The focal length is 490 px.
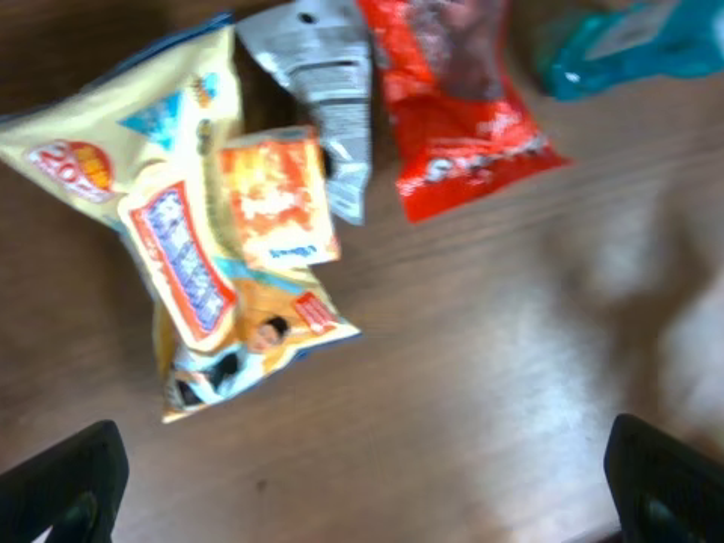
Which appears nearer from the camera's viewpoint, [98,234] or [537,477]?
[98,234]

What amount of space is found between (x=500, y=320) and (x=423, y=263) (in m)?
0.080

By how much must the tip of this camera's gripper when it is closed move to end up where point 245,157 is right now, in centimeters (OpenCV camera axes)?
(-6.0, -9.2, 15.7)

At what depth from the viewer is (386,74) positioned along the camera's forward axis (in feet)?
0.996

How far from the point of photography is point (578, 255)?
377 millimetres

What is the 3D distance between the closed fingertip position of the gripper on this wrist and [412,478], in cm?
32.6

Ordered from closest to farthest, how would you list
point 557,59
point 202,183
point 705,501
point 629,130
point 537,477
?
point 705,501 → point 202,183 → point 557,59 → point 629,130 → point 537,477

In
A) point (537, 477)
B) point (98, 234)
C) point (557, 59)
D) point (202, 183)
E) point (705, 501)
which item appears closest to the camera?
point (705, 501)

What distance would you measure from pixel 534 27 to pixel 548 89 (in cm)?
4.2

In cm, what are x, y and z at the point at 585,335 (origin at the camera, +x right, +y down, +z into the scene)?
(18.3, 5.2, 39.5)

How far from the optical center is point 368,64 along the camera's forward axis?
1.007ft

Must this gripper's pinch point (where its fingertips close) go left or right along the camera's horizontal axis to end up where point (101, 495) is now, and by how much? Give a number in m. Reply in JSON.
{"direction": "left", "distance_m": 0.047}

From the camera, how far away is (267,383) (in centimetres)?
34.6

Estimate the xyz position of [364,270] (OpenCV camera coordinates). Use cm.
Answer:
(0.2, 0.0, 34.3)

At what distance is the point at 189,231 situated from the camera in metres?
0.262

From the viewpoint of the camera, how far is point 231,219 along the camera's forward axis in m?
0.273

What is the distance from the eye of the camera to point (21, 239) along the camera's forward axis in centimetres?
29.3

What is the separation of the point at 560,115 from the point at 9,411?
0.421 metres

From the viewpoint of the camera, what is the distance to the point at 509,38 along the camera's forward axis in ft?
1.079

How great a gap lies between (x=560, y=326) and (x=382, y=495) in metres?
0.196

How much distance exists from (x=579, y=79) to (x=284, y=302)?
23.4cm

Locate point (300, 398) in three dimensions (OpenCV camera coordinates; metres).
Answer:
(-0.044, 0.092, 0.354)

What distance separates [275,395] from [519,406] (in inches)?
7.77

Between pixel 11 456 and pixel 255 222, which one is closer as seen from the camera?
pixel 255 222

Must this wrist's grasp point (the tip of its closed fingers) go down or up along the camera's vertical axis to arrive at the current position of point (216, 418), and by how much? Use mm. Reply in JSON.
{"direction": "down", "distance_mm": 69}

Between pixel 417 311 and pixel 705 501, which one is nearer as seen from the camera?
pixel 705 501

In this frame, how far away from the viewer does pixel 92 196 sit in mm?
232
